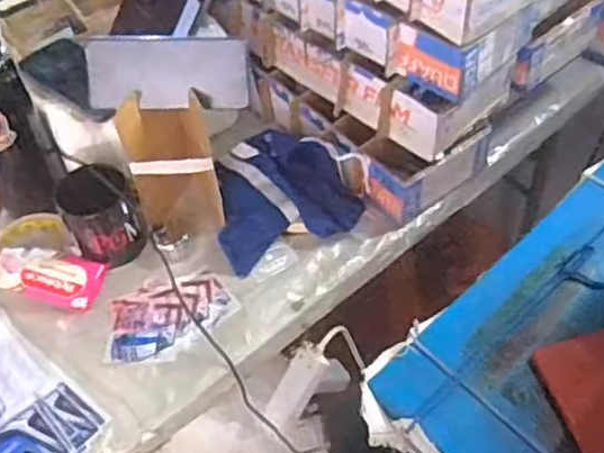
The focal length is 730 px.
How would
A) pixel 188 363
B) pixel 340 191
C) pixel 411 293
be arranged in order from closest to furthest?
1. pixel 188 363
2. pixel 340 191
3. pixel 411 293

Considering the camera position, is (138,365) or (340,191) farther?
(340,191)

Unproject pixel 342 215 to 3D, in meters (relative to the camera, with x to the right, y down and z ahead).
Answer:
(0.050, -0.014, 0.891)

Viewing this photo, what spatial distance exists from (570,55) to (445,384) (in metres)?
0.574

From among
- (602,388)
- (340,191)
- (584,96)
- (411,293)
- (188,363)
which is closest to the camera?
(602,388)

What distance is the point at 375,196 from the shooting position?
912 mm

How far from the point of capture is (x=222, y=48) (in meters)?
0.800

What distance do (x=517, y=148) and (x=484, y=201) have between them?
1043mm

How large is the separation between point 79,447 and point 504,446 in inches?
17.06

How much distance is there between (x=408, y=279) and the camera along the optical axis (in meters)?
1.740

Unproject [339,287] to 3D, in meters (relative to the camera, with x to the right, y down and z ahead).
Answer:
(0.044, 0.070, 0.863)

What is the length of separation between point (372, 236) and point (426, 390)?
0.390 m

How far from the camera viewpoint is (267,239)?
905mm

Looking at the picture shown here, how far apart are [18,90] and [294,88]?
336 millimetres

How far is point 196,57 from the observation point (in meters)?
0.809

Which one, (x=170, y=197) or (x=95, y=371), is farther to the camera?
(x=170, y=197)

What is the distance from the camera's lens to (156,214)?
0.927 m

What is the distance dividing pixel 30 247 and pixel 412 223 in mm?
460

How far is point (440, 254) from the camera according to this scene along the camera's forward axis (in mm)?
1846

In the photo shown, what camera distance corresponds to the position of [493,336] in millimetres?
584

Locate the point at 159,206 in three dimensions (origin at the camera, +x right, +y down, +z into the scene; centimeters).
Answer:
(-17.4, -2.6, 92.8)

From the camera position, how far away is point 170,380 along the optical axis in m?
0.795

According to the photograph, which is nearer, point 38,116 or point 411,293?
point 38,116
